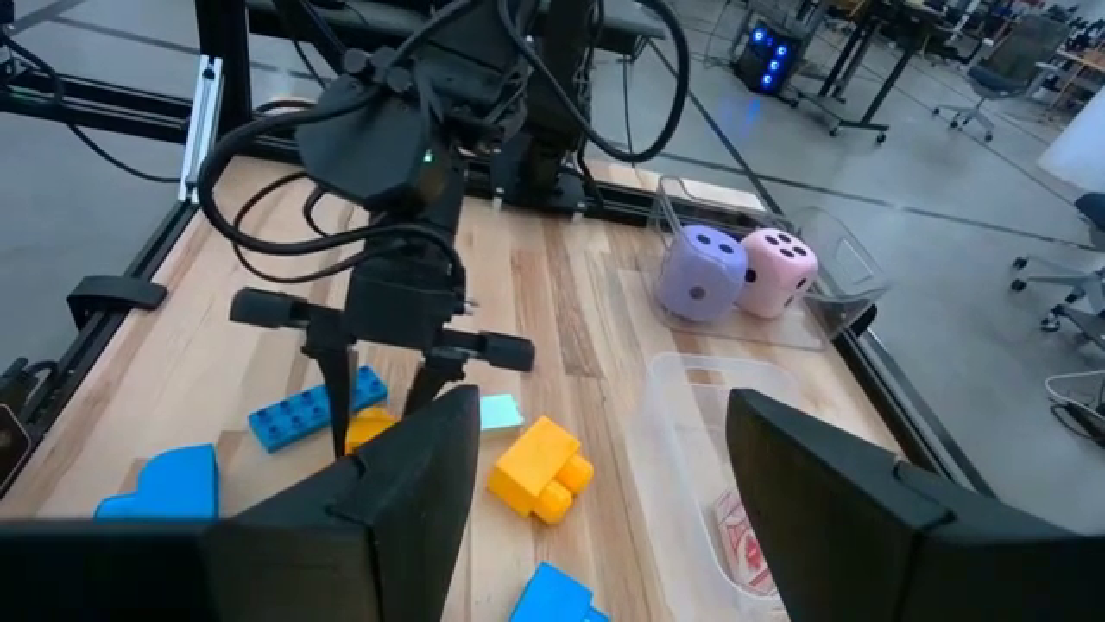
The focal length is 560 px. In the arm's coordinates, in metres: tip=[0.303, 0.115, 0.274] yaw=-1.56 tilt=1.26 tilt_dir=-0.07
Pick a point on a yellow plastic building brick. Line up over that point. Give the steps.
Yellow plastic building brick: at (543, 474)
Spot straight below the gripper: below the picture
Offset right in the picture ≈ 0.048 m
Offset up in the picture ≈ 0.166 m
Picture right, in the arm's axes = (cos(yaw), sin(yaw)) = (cos(-1.56), sin(-1.56)) = (0.011, -1.000)
Picture up, in the arm's axes = (-sin(yaw), cos(yaw)) = (1.000, 0.011)
Move = offset right * picture right + offset up * picture up = 0.048 * (0.011, -1.000) + 0.166 * (1.000, 0.011) = (0.167, -0.046) m
New position = tip + move = (0.303, 0.115) + (0.167, -0.046) = (0.470, 0.069) m
Distance to move = sqrt(0.167^2 + (-0.046)^2) = 0.173 m
Lined up already (within 0.02 m)? 0.173 >= 0.02, so no
